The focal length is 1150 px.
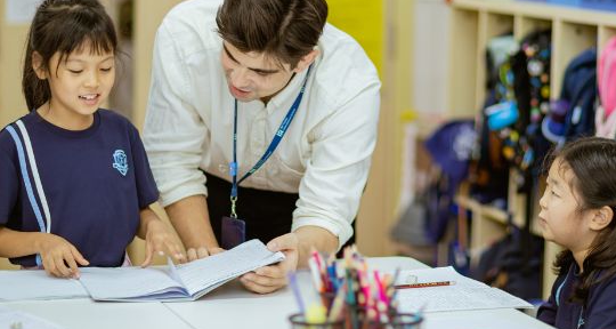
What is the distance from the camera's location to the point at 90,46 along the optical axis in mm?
2465

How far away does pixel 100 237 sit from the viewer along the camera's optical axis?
99.5 inches

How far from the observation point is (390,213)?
16.9 ft

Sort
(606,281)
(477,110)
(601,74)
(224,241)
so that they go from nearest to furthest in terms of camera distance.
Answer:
(606,281) < (224,241) < (601,74) < (477,110)

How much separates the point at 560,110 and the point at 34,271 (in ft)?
6.54

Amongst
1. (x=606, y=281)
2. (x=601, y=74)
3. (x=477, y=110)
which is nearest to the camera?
(x=606, y=281)

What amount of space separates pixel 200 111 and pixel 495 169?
1.97 metres

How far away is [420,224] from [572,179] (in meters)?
2.68

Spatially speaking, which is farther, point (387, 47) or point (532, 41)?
point (387, 47)

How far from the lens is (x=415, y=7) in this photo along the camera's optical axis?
16.7 feet

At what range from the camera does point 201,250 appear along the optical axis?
2.53 meters

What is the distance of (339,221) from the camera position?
2612 mm

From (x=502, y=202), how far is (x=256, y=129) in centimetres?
189

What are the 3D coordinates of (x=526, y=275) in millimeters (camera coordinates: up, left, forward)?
(-397, -780, 4080)

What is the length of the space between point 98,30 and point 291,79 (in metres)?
0.44

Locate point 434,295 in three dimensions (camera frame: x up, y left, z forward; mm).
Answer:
(-261, -251, 2286)

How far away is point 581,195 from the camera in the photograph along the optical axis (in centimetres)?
230

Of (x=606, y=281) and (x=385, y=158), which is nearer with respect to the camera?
(x=606, y=281)

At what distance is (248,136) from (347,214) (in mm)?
305

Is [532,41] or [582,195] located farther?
[532,41]

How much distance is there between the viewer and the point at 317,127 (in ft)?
8.76

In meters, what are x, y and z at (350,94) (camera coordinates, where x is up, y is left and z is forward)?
(0.16, -0.10, 2.64)

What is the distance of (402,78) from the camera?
507 cm
